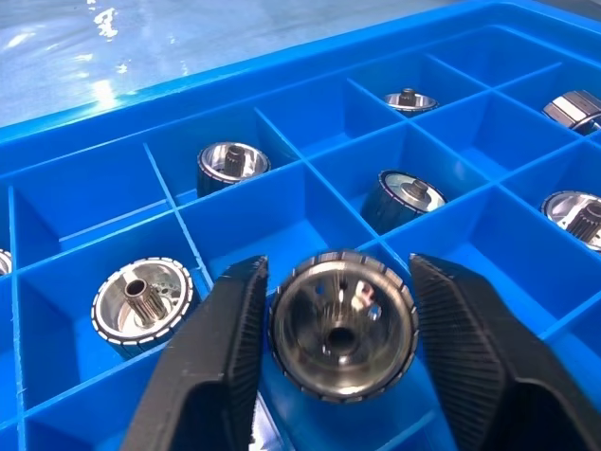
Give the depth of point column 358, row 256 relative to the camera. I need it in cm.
9

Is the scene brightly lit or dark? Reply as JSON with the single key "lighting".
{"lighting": "bright"}

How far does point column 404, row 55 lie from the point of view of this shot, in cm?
20

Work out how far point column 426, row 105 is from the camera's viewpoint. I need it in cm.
20

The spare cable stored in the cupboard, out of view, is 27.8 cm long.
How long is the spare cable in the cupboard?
27.8 cm

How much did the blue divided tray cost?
I can't tell the blue tray's price from a photo.

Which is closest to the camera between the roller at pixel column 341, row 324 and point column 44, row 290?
roller at pixel column 341, row 324

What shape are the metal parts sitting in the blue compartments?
Short, hollow cylinders

